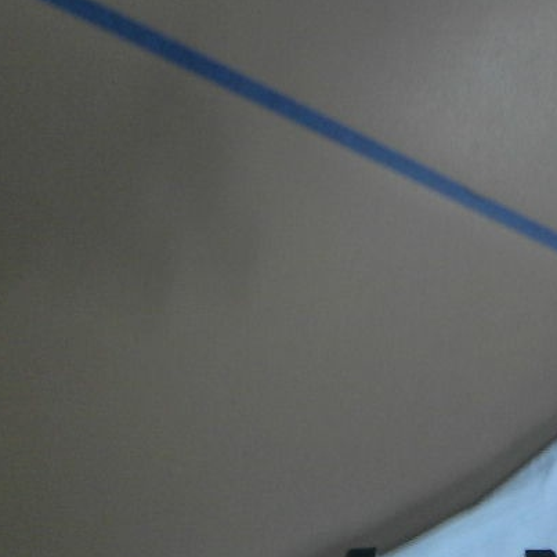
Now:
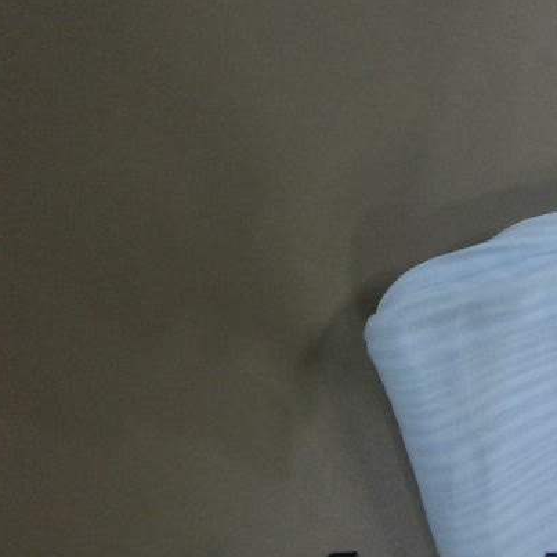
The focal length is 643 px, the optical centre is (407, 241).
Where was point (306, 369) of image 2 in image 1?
out of view
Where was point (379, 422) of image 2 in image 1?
out of view
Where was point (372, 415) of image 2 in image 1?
out of view
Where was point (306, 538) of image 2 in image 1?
out of view
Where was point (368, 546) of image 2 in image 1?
out of view
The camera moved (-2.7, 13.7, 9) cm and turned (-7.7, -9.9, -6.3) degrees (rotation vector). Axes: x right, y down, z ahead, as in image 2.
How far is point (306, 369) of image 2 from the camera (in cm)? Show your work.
Match in image 1: out of view, so can't triangulate
Depth by eye ≈ 18.4 cm
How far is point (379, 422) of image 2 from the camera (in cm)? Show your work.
Match in image 1: out of view, so can't triangulate
Depth by eye ≈ 18.9 cm
